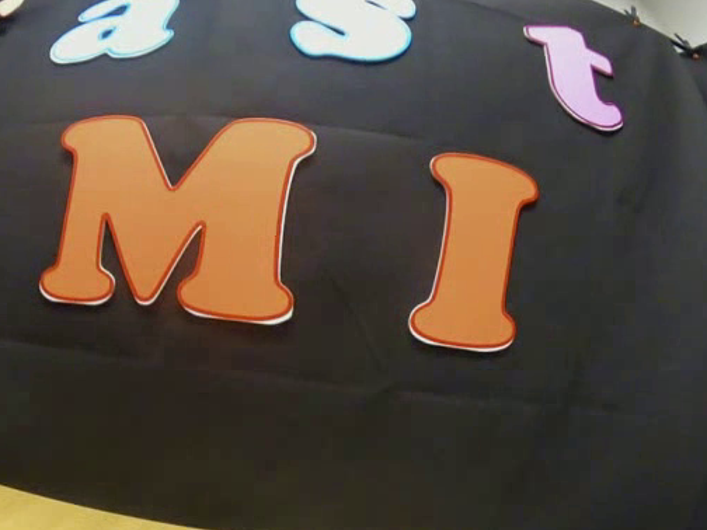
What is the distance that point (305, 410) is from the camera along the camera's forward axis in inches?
21.80

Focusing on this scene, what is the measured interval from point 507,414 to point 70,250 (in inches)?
25.79

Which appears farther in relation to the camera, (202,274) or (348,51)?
(348,51)

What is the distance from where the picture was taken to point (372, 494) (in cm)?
56.6

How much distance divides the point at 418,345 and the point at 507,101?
1.447ft

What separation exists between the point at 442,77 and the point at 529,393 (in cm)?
53.1

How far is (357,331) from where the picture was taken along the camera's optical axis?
564 mm

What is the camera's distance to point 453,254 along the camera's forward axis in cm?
58.8

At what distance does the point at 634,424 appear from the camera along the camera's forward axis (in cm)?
61.2

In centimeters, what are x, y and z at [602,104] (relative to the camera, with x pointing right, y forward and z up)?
(43.5, 65.8, 34.6)

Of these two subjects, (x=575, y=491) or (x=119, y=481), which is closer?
(x=119, y=481)

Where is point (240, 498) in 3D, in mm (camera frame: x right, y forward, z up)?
(-156, 545, -372)

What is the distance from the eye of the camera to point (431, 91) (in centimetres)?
61.2

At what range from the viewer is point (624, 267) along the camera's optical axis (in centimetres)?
63.1

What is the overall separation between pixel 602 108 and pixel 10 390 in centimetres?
107.6

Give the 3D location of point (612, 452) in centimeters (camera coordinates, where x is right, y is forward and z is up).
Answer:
(44.7, 60.4, -31.0)

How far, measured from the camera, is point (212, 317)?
21.20 inches

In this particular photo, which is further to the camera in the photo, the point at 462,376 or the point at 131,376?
the point at 462,376

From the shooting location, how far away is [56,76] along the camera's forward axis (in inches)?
22.02

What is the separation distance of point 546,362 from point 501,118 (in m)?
0.405

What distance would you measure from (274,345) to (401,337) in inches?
6.44
